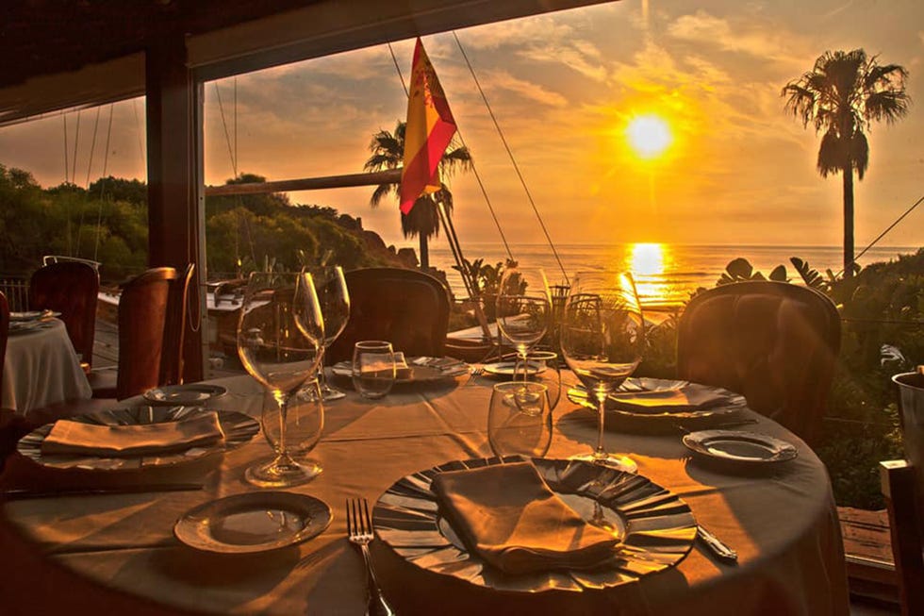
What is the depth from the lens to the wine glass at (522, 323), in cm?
119.5
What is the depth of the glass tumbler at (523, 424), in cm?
78.9
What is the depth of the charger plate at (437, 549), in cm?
68.1
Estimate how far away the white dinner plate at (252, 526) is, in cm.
70.3
